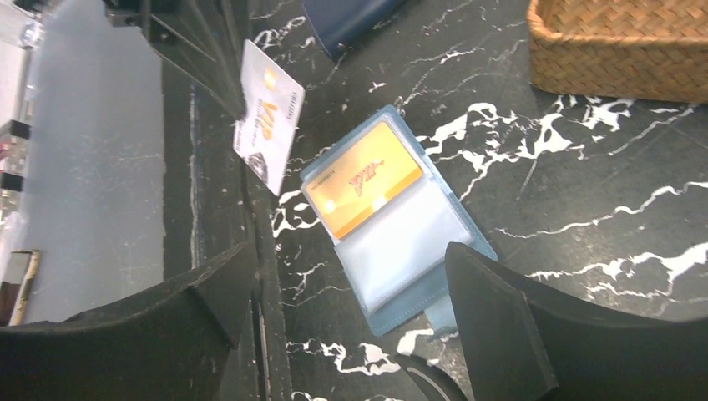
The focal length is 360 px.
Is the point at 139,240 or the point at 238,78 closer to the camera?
the point at 238,78

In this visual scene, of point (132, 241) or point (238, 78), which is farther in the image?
point (132, 241)

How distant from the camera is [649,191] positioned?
21.1 centimetres

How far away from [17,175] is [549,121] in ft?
2.810

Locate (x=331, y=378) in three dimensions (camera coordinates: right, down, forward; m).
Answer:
(-0.018, 0.134, 0.278)

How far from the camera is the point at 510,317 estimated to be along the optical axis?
8.8 centimetres

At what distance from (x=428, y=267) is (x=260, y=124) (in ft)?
0.468

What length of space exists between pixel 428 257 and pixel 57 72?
807 mm

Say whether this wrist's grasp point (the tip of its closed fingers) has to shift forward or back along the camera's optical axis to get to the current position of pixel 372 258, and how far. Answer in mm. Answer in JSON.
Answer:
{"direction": "forward", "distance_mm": 113}

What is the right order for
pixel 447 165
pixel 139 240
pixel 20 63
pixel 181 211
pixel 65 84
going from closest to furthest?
pixel 447 165 < pixel 181 211 < pixel 139 240 < pixel 65 84 < pixel 20 63

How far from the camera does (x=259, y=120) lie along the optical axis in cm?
22.6

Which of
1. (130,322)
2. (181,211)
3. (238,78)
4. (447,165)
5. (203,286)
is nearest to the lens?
(130,322)

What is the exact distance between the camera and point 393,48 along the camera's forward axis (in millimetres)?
323

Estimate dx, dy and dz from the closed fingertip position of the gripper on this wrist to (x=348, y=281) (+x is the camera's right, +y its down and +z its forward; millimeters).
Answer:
(3, 40, 124)

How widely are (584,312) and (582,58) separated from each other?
7.33 inches

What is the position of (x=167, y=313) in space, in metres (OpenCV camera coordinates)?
(-0.041, 0.024, 0.080)

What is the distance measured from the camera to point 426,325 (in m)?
0.253

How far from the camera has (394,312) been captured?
0.840 ft

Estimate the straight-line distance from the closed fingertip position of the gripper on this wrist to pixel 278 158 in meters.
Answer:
0.100

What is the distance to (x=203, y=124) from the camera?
0.427m

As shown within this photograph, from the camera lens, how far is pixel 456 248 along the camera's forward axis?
13.4 cm

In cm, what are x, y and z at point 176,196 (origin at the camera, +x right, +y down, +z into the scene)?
(-20.5, -0.9, 41.6)

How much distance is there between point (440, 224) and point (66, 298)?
0.517 metres

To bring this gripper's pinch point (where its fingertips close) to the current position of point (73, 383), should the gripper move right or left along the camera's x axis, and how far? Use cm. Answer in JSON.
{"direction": "left", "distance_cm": 3.5}

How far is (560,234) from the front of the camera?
22.8 cm

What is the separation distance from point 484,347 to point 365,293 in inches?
6.27

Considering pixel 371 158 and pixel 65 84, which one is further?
pixel 65 84
